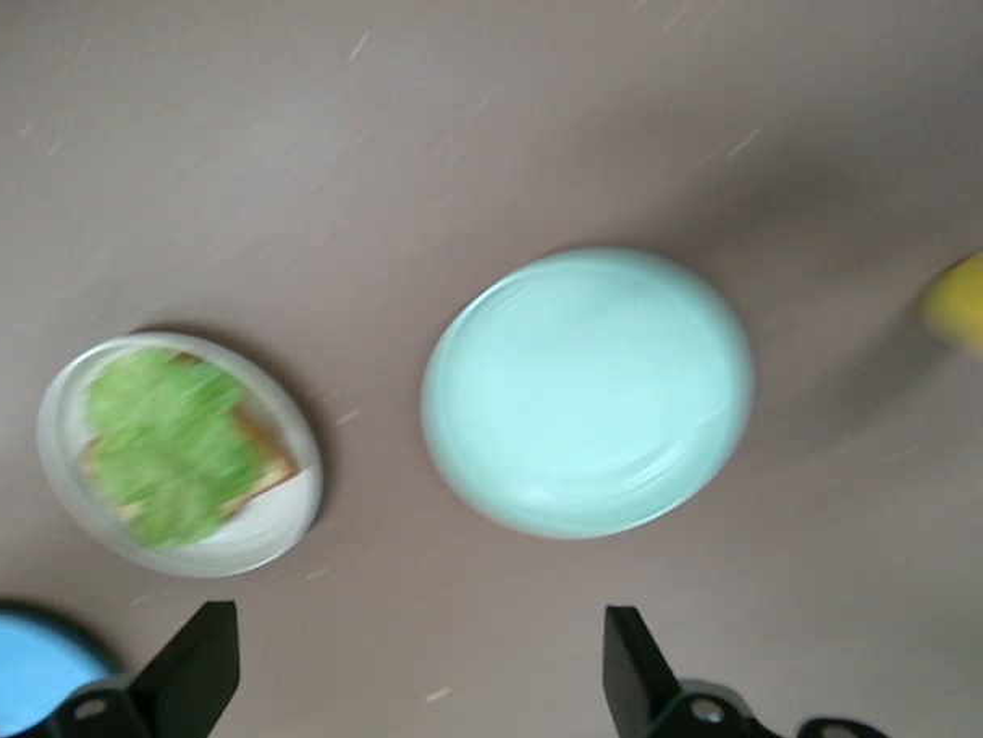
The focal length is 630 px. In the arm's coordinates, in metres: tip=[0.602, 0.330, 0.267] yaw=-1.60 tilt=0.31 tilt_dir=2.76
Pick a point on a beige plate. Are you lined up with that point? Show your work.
Beige plate: at (62, 437)
Going straight down, the gripper lands at: (493, 323)
Offset right in the picture ≈ -0.317 m
Offset up in the picture ≈ -0.090 m
Picture right, in the arm's axes = (cos(yaw), sin(yaw)) = (cos(-1.60), sin(-1.60)) = (-0.029, -1.000)
Picture up, in the arm's axes = (-sin(yaw), cos(yaw)) = (1.000, -0.029)
Move = offset right × picture right + offset up × picture up = -0.317 × (-0.029, -1.000) + (-0.090) × (1.000, -0.029) = (-0.081, 0.320) m
New position = tip + move = (0.602, 0.330) + (-0.081, 0.320) = (0.521, 0.650) m
Length of the move = √((-0.081)² + 0.320²) = 0.330 m
Lined up (within 0.02 m)? 0.330 ≥ 0.02, so no
